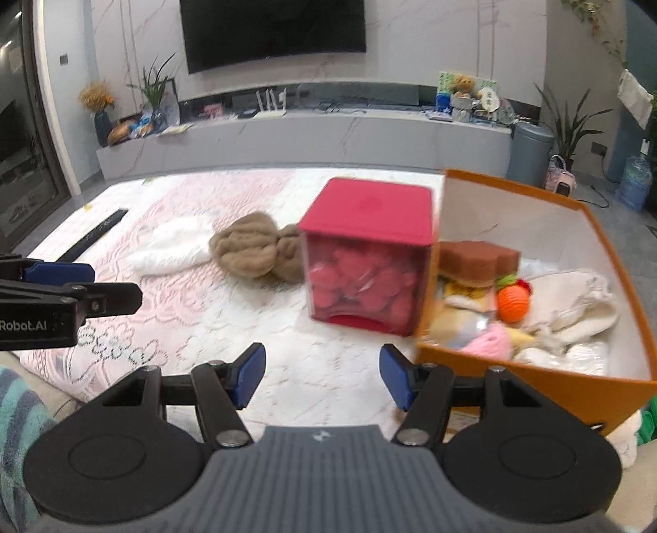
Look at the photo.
> Which is further off, the pale cloth bag @ (575, 304) or the surface at (102, 367)? Reply in plain English.
It's the surface at (102, 367).
> Range to the brown block @ (478, 256), in inches? Reply in plain English.
11.1 inches.
> Range to the surface at (70, 309), in inches? Reply in plain English.
It's 3.9 inches away.
> Q: distance between the pale cloth bag @ (575, 304) and the orange ball @ (512, 306), in inches? Reply in plain English.
Around 2.9 inches, point to point.
> what is distance of the red box @ (368, 254) to the camera
I need it in inches. Reply in plain English.
Roughly 10.4 inches from the viewpoint.
> Find the distance between the orange ball @ (512, 306) and the camera. I need it in inches. Reply in plain English.
Looks like 10.7 inches.
> At what distance from the camera does the surface at (322, 138) appear, in inches? Reply in plain English.
Around 64.7 inches.
> Is it the surface at (471, 114) or the surface at (107, 324) that's farther from the camera? Reply in plain English.
My answer is the surface at (471, 114).
